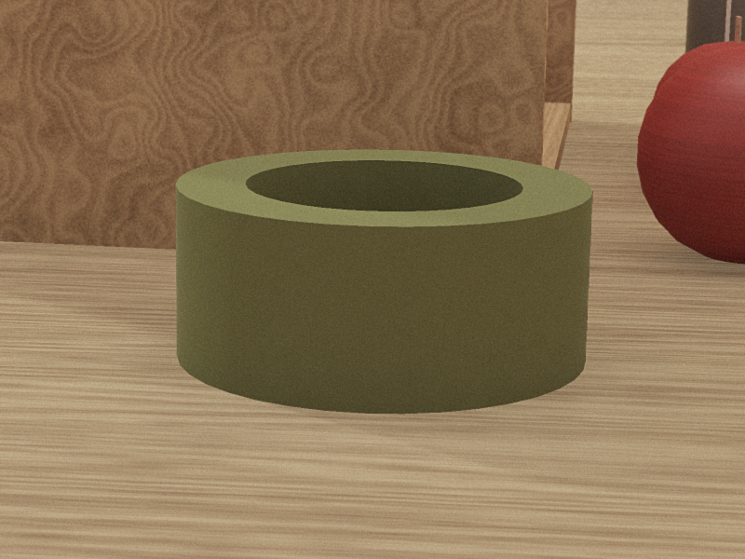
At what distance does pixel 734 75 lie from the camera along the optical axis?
2.066 feet

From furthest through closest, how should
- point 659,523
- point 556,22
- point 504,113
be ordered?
point 556,22 → point 504,113 → point 659,523

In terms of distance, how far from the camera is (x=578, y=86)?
3.606ft

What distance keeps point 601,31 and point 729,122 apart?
0.780m

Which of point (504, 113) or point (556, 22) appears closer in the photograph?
point (504, 113)

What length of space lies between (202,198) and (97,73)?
0.166 metres

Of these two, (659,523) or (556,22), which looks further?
(556,22)

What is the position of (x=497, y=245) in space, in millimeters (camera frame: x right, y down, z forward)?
(31, -9, 485)

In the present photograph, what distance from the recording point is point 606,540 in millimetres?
404

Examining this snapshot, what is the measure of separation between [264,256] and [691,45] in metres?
0.408

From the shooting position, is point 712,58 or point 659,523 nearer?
point 659,523

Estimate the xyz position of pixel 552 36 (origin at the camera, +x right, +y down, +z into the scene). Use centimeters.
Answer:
(8.9, -12.0, 95.7)

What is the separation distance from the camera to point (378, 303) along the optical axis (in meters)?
0.481

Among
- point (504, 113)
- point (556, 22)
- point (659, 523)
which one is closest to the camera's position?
point (659, 523)

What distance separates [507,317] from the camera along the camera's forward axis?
49.2cm

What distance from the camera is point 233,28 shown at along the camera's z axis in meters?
0.648

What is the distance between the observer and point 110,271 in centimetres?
63.4

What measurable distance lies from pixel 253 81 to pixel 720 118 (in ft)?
0.508

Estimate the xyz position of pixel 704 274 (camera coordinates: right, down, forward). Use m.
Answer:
(0.110, -0.002, 0.645)

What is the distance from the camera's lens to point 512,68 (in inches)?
25.14

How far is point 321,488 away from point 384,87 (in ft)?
0.789

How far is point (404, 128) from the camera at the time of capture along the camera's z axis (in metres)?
0.648

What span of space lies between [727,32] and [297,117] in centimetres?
25.3
